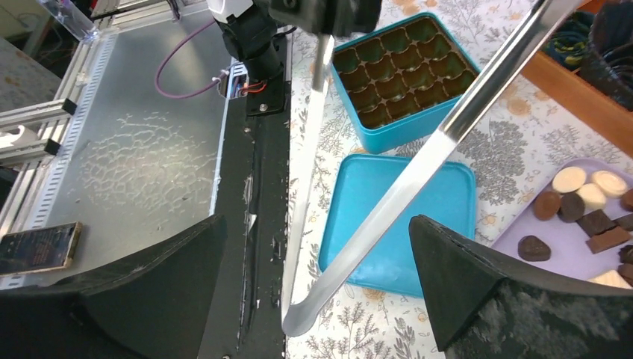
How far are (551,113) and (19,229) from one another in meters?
0.905

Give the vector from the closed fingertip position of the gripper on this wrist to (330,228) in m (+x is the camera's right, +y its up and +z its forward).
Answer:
(0.016, -0.044, 0.297)

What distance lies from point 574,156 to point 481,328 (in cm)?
44.4

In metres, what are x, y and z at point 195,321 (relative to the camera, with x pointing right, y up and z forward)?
(-0.044, -0.049, 0.114)

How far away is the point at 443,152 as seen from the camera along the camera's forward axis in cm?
15.2

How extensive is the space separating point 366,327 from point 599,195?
12.31 inches

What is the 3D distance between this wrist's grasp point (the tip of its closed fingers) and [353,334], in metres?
0.289

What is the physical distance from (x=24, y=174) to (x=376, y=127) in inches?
28.11

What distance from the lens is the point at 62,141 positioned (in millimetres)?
671

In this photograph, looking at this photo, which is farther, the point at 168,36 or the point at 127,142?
the point at 168,36

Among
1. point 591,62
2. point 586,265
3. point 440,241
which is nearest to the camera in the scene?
point 440,241

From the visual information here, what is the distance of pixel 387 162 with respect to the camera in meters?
0.471

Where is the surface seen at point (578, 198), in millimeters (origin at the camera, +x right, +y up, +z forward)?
(304, -18, 374)

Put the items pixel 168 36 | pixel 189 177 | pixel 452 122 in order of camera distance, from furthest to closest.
pixel 168 36 > pixel 189 177 > pixel 452 122

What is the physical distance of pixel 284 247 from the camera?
0.453 metres

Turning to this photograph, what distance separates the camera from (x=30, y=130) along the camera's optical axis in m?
0.703

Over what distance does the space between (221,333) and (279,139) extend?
30.0cm

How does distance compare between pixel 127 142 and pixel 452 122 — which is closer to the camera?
pixel 452 122

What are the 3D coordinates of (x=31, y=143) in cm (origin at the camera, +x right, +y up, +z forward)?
(-58.6, 8.0, 65.0)

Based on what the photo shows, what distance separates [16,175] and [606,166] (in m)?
1.040

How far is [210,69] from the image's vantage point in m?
0.662

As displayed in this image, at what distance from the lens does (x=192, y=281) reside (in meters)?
0.111

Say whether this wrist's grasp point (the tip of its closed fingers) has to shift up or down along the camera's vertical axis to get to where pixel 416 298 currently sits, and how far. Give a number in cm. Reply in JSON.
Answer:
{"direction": "down", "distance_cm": 12.0}

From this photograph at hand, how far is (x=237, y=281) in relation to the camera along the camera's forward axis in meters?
0.444

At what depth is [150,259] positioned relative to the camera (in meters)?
0.091

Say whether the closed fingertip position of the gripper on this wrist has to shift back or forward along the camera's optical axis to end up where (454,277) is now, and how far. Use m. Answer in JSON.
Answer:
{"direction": "back", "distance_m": 0.048}

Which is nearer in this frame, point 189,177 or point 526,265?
point 526,265
